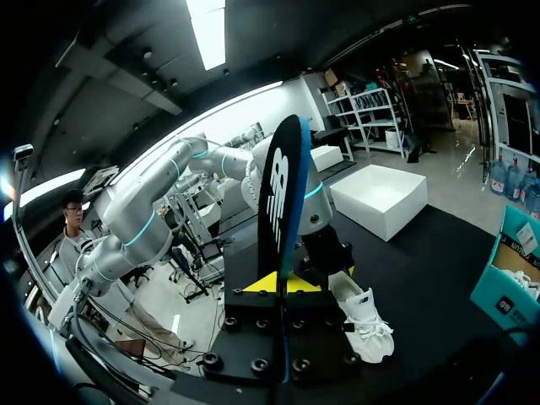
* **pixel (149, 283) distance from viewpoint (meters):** 2.62
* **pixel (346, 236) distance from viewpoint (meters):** 0.72
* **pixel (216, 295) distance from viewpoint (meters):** 1.79
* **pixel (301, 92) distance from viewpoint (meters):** 4.29
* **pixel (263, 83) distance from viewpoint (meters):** 3.96
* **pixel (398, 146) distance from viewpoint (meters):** 2.84
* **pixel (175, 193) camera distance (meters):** 1.63
